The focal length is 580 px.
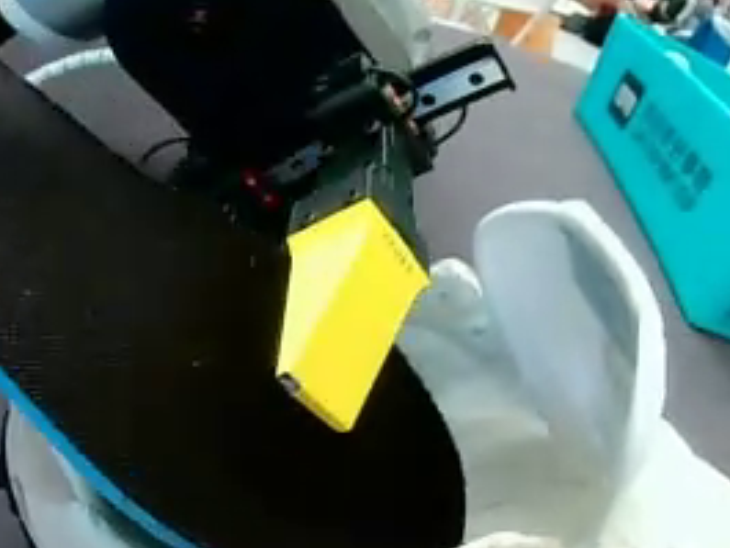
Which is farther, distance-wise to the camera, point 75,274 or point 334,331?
point 334,331

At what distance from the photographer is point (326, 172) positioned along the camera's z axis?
0.147m

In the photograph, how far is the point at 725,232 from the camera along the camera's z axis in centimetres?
37.0

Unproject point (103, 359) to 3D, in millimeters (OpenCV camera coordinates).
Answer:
(-39, 11, 79)

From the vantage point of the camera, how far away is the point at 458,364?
0.169m

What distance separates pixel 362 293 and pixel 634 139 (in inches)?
19.64

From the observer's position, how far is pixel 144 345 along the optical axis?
0.088m

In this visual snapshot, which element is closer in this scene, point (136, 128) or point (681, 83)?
point (136, 128)

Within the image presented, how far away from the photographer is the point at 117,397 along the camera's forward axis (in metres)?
0.078

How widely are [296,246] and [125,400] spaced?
5.1 centimetres

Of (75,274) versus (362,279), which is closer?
(75,274)

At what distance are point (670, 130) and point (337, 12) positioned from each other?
40.6 centimetres

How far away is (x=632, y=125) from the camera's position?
20.52 inches

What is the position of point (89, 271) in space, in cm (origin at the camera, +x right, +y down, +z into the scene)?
(-4.3, -0.2, 8.5)

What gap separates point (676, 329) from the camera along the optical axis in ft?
1.254

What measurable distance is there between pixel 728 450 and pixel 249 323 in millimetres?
335

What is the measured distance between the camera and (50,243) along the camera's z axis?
8.0 centimetres

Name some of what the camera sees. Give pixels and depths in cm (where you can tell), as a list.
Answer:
- insole (89, 276): 8.5 cm
- shoe (596, 441)
